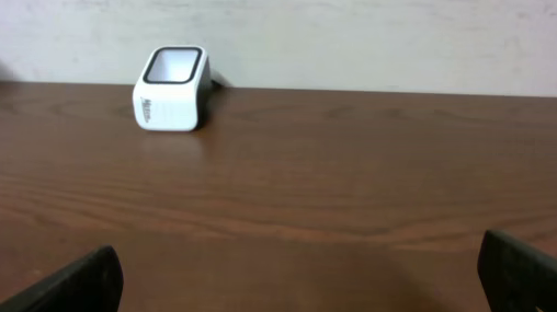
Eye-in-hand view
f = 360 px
How far to the side of the end effector does the white box-shaped scanner lie (cm)?
Answer: left by 15.7
remaining gripper advance to the white box-shaped scanner (cm)? Just the number.
Answer: 38.3
